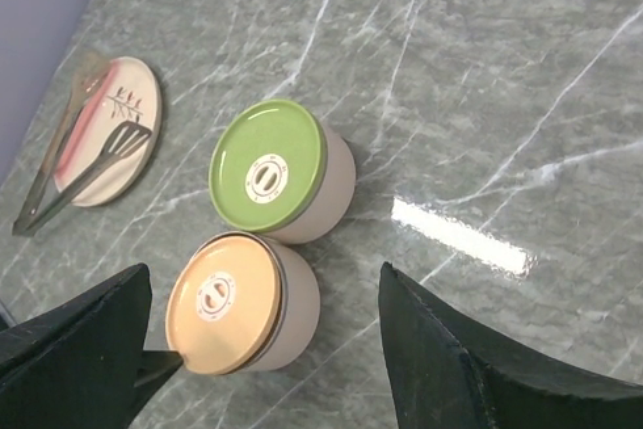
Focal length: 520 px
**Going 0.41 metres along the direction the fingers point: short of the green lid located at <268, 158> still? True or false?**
false

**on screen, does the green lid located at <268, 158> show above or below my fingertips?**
above

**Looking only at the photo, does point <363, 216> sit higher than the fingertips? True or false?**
true

